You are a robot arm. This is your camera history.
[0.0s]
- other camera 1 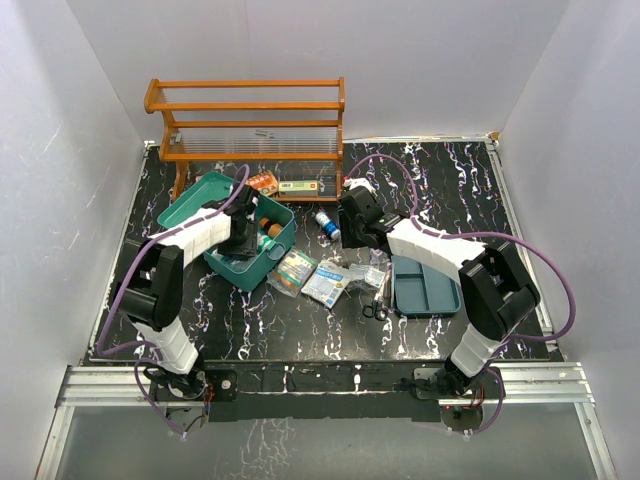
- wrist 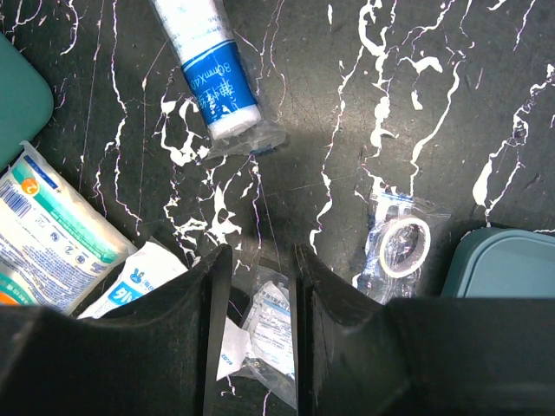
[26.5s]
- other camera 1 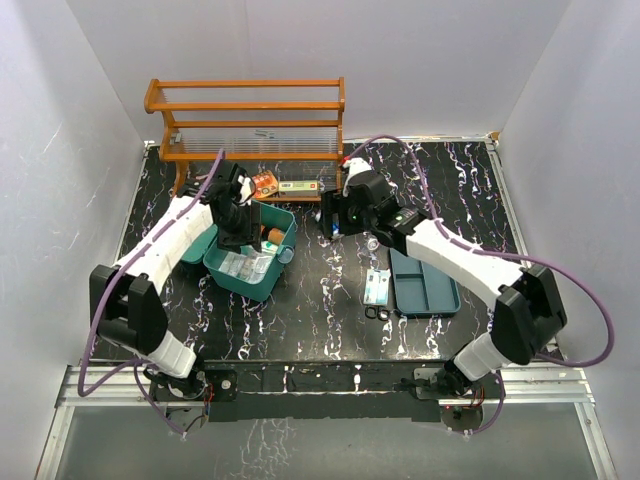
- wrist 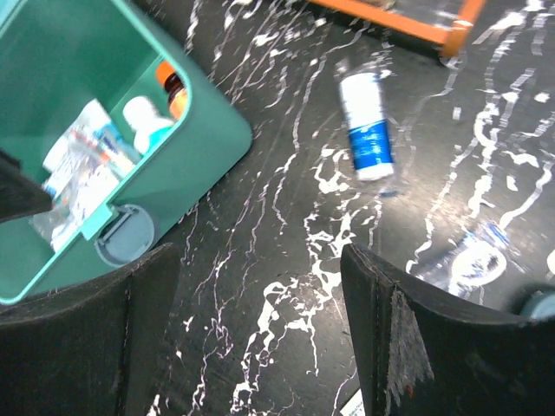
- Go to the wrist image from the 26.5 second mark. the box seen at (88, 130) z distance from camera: 32.9 cm.
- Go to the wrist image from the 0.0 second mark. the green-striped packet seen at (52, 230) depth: 20.1 cm.
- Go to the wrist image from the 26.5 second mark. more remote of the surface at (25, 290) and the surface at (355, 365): The surface at (355, 365).
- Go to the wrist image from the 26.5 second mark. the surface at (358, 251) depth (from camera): 12.7 cm.
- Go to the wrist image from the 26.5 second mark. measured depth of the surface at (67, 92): 31.6 cm.
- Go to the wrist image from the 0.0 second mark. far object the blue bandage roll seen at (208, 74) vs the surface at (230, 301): The surface at (230, 301).
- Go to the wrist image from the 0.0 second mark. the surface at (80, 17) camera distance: 19.9 cm.
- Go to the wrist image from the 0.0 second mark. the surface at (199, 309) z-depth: 8.4 cm.
